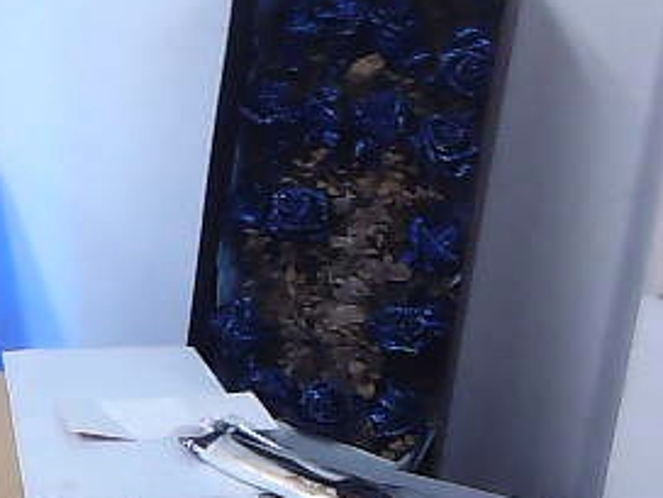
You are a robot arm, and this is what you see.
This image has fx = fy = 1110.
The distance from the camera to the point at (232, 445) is 70.8 cm.
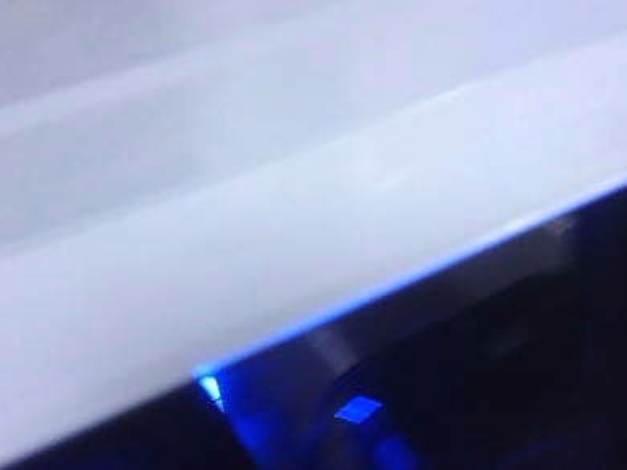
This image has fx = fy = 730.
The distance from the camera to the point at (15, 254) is 9.0 cm.
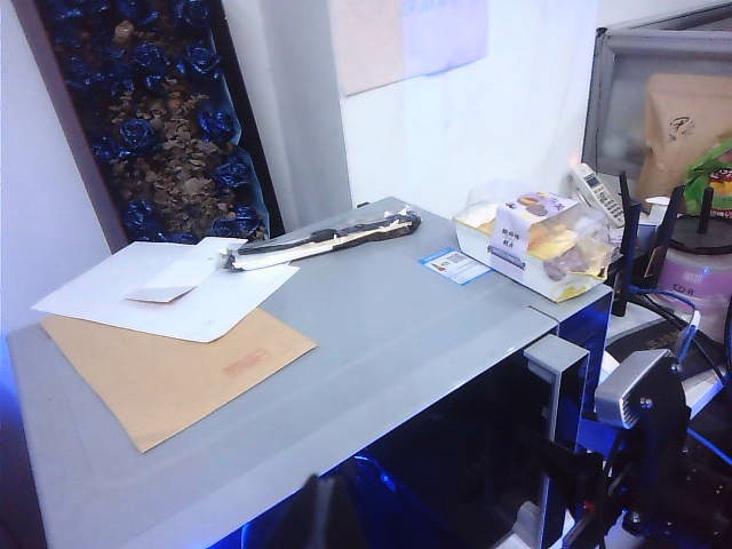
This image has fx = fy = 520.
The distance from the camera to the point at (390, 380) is 37.4 cm.
